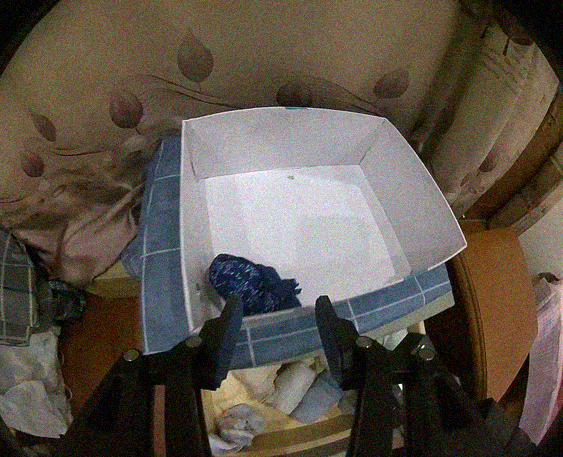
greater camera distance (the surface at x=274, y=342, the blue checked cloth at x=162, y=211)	the blue checked cloth at x=162, y=211
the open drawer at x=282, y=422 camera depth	29 cm
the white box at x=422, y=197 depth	26 cm
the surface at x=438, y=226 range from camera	23 cm
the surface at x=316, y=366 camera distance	34 cm
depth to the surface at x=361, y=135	31 cm
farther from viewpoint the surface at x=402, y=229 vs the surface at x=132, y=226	the surface at x=132, y=226
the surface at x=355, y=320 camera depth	25 cm
